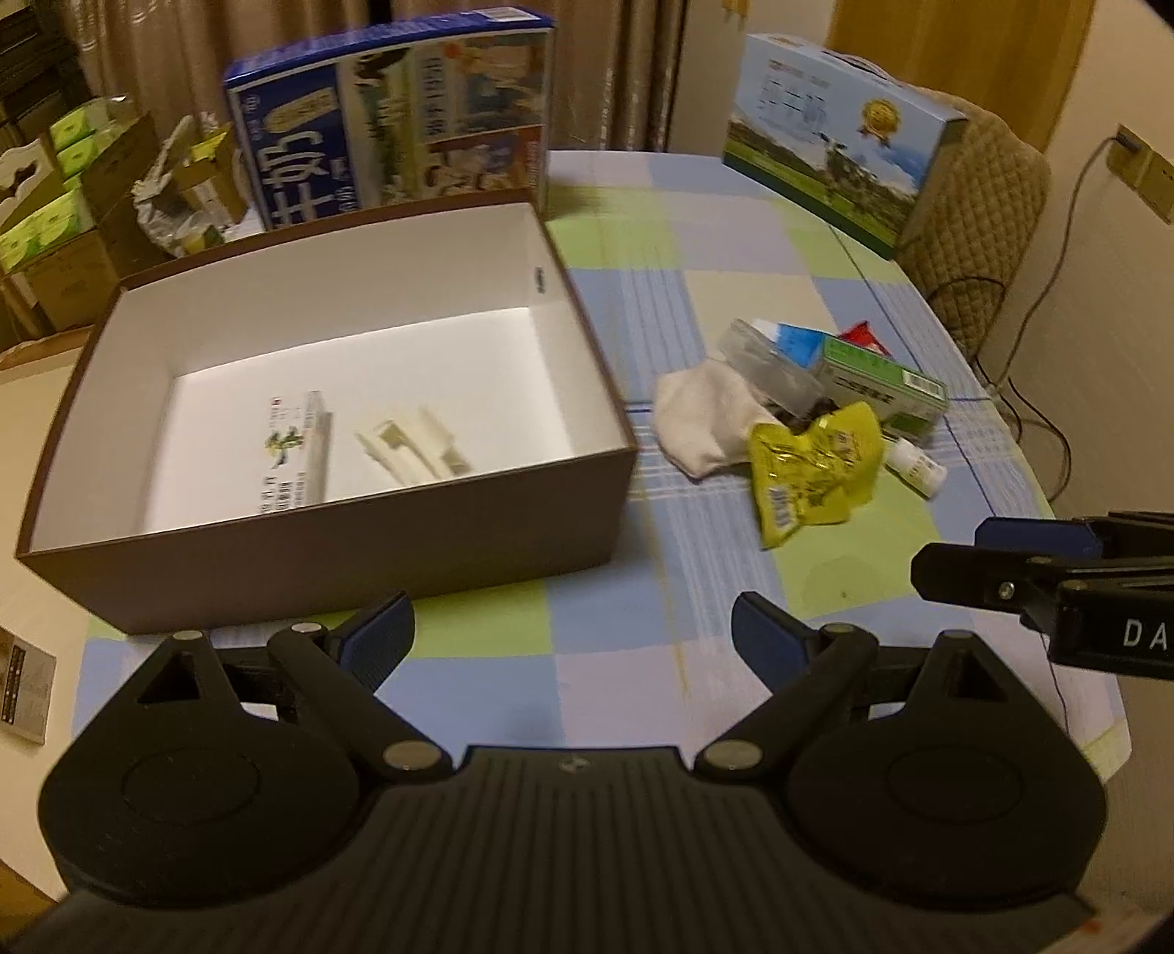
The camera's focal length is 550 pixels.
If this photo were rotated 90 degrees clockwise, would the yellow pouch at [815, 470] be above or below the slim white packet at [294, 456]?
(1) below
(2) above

(1) below

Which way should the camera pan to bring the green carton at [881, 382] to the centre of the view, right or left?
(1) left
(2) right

(2) right

